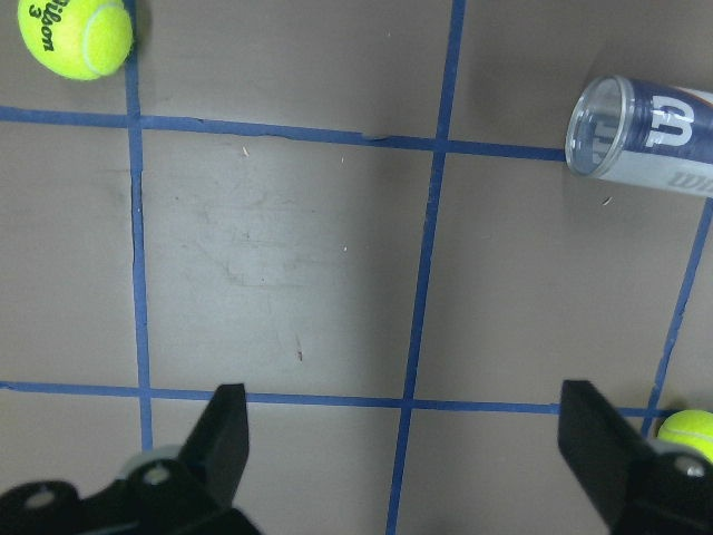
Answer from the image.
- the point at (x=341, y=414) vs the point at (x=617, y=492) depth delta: 376 millimetres
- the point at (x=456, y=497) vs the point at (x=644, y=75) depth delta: 116 millimetres
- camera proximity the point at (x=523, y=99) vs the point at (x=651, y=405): the point at (x=523, y=99)
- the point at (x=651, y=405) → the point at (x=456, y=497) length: 211 millimetres
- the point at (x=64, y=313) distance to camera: 438 millimetres
